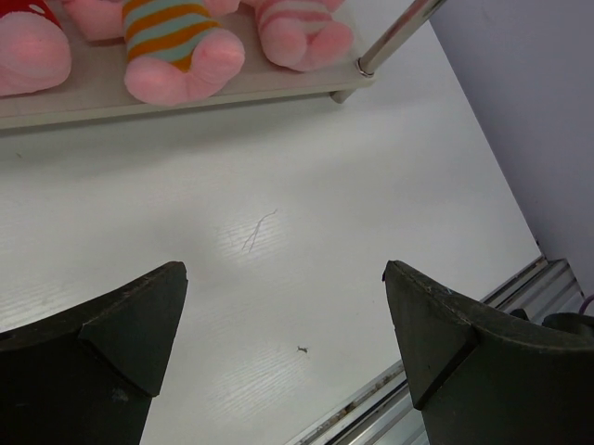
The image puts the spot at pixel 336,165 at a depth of forty-nine centimetres.
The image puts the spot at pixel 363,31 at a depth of sixty centimetres.
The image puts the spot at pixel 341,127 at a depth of fifty-one centimetres.
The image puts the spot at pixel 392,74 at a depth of sixty centimetres.
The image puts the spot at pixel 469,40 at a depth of seventy-one centimetres.
